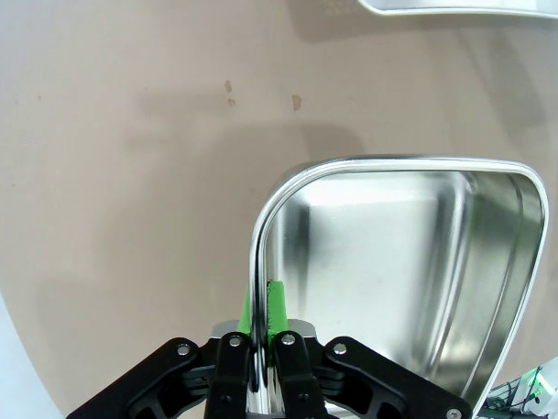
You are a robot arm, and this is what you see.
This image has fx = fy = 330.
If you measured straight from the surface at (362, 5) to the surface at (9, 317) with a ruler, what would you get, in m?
That's roughly 0.523 metres.
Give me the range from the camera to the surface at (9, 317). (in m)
I'd estimate 0.305 metres.
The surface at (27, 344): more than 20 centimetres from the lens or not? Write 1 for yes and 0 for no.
1
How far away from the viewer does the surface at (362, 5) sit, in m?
Close to 0.250 metres.
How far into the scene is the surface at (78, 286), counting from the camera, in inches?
It's about 11.8 inches away.
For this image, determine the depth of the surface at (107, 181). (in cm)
I'd say 27.6 centimetres.
